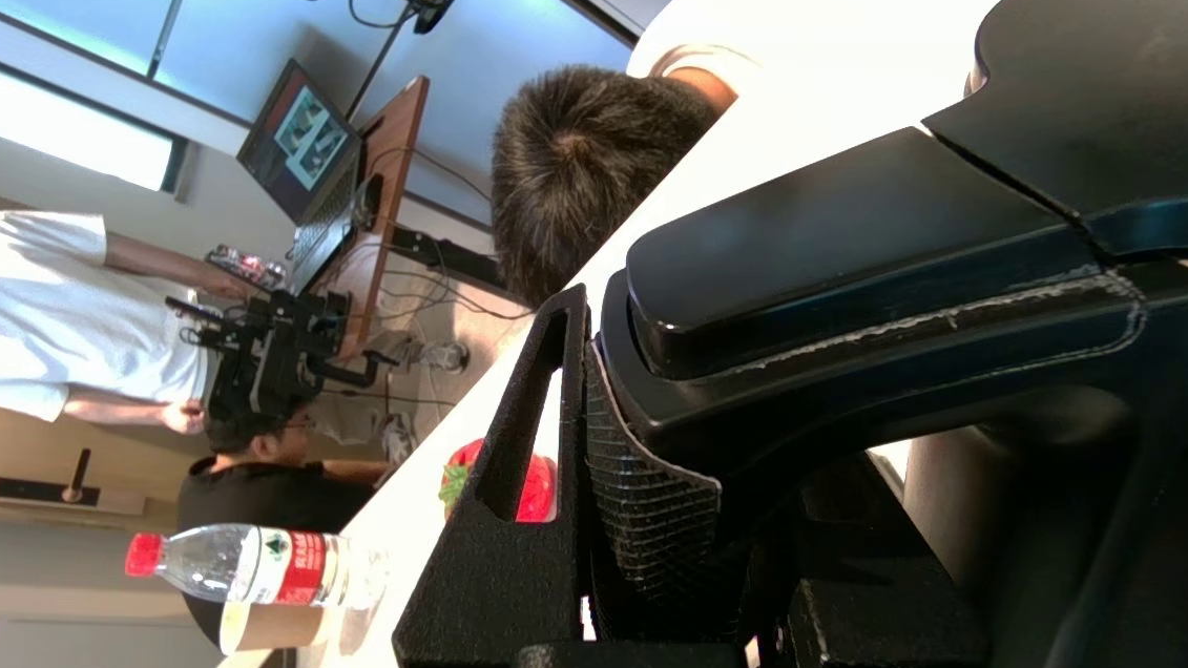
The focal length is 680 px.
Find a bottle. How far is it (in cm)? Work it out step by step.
Position in the image: (224, 561)
Edge pixels: (254, 603), (258, 526)
Span in pixels = sqrt((258 - 254)**2 + (603 - 526)**2) = 77 px
True span ~ 6.4 cm
Distance from the camera = focal length * true span / span in pixels = 680 * 6.4 / 77 = 56.5 cm
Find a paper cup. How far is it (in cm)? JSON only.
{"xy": [262, 627], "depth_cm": 65.8}
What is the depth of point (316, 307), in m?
1.12
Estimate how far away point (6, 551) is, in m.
1.79
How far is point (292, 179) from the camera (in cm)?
146.6
